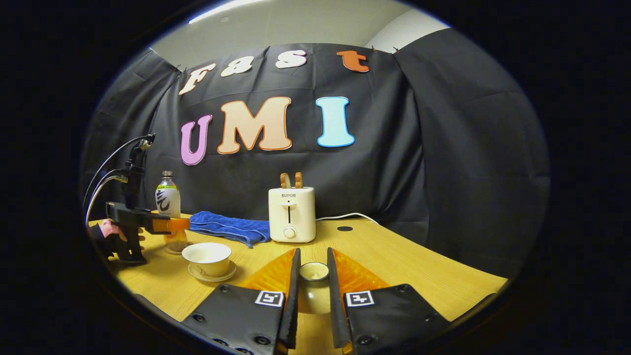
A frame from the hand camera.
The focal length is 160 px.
i need the depth for point 349,163
Round it. Use a full sentence.

The z-distance from the camera to point 349,163 is 67 cm.

What's the depth of point 359,64 in this frame? Round it. Use a full sentence.

Point 359,64 sits 75 cm from the camera.

Could you tell me how far apart point 303,286 and point 290,90 really are? Round it. Use a full sentence.

Point 290,90 lies at a distance from point 303,286 of about 90 cm.

Where along the depth axis is point 303,286, counting from the camera? Round it. Use a full sentence.

Point 303,286 appears at a camera distance of 10 cm.

Depth reading at point 290,90? Round it. Use a full sentence.

Measured from the camera, point 290,90 is 72 cm away.

Say whether point 423,235 is located less than 30 cm from the camera that shot this. Answer yes or no.

no

